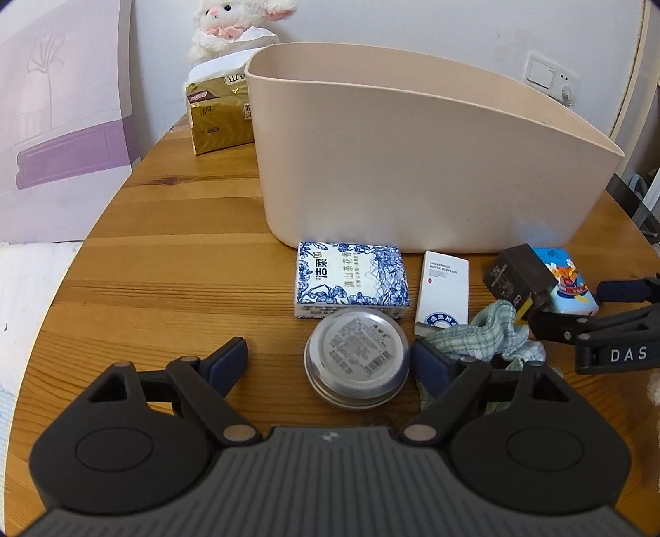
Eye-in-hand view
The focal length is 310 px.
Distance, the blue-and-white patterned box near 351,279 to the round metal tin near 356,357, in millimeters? 47
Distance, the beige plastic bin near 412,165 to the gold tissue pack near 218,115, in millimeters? 237
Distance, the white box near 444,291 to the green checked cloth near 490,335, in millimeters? 46
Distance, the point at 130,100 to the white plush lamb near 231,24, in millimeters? 250
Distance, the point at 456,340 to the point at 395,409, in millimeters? 46
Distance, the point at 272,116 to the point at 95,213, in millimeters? 604
